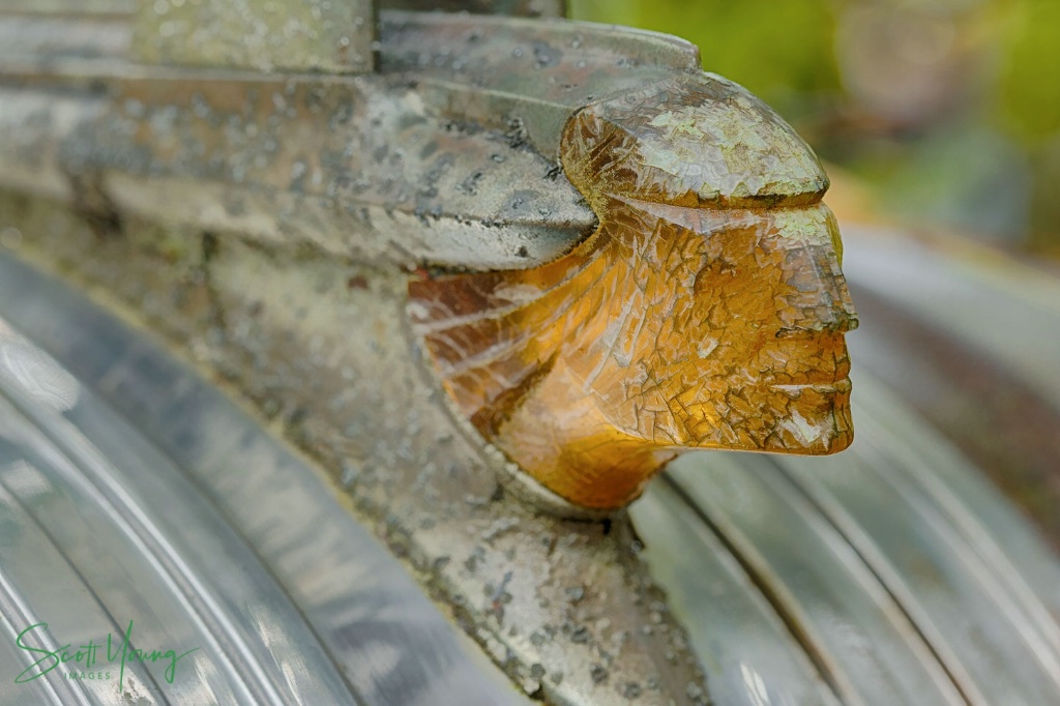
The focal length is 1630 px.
Query: How much is the width of the indian head profile? Answer in inches. Number only.
Result: 2.2
